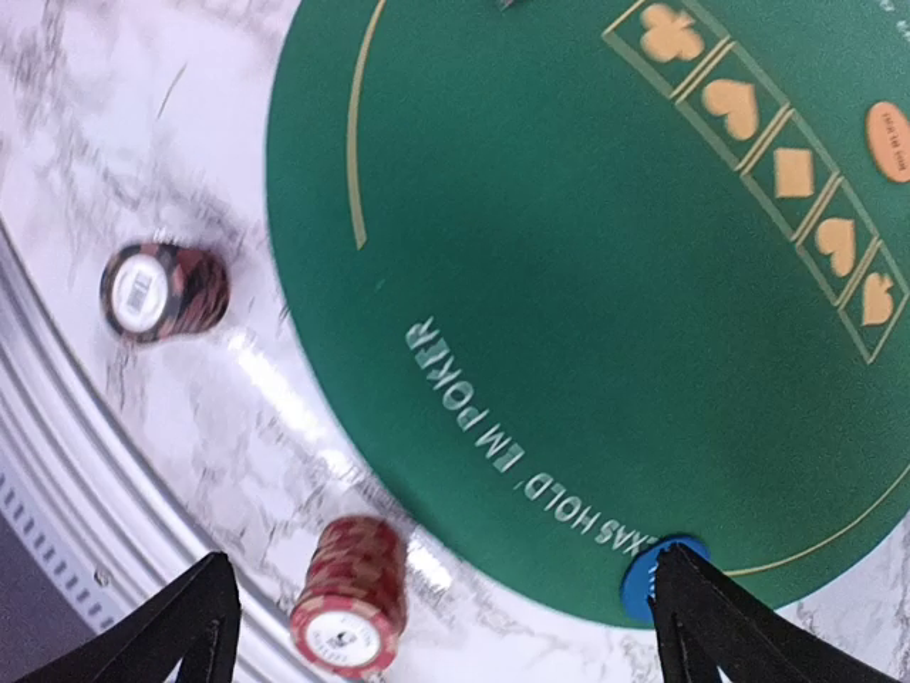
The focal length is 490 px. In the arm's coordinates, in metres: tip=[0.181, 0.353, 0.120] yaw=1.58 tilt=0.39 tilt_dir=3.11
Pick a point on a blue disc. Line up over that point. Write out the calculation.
Blue disc: at (636, 589)
Spot straight below the gripper: (442, 449)
Gap right in the image ~ 0.092 m
Gap up in the image ~ -0.077 m
Image right, in the arm's axes = (cos(yaw), sin(yaw)) = (cos(1.58), sin(1.58)) = (-0.009, 1.000)
Image up, in the arm's axes = (-sin(yaw), cos(yaw)) = (-1.000, -0.009)
Move = gap right * image right + gap up * image up = 0.092 * (-0.009, 1.000) + (-0.077) * (-1.000, -0.009) = (0.076, 0.093) m
Target = tip + move = (0.181, 0.353) + (0.076, 0.093) = (0.257, 0.446) m
Length of the move = sqrt(0.076**2 + 0.093**2) = 0.120 m
Lined up before moving (within 0.02 m)? 0.120 >= 0.02, so no
